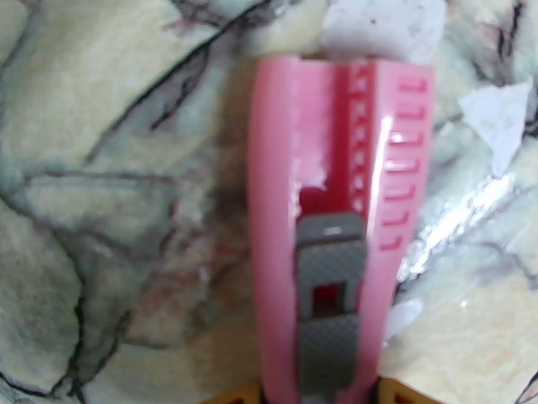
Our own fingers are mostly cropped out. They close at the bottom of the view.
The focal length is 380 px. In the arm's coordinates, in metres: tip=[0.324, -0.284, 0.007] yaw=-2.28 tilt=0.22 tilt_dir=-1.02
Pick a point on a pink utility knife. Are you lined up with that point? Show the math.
Pink utility knife: pixel (333, 252)
Spot straight below the gripper: (297, 385)
Offset right in the picture ~ 0.006 m
Offset up in the picture ~ 0.044 m
Picture right, in the arm's axes = (cos(yaw), sin(yaw)) = (cos(-2.28), sin(-2.28)) = (-0.651, -0.759)
Picture up, in the arm's axes = (-sin(yaw), cos(yaw)) = (0.759, -0.651)
Move = offset right * picture right + offset up * picture up = 0.006 * (-0.651, -0.759) + 0.044 * (0.759, -0.651) = (0.029, -0.033) m
New position = tip + move = (0.324, -0.284) + (0.029, -0.033) = (0.353, -0.317) m
Distance to move = sqrt(0.029**2 + (-0.033)**2) = 0.044 m
Lined up (within 0.02 m)? 0.044 >= 0.02, so no
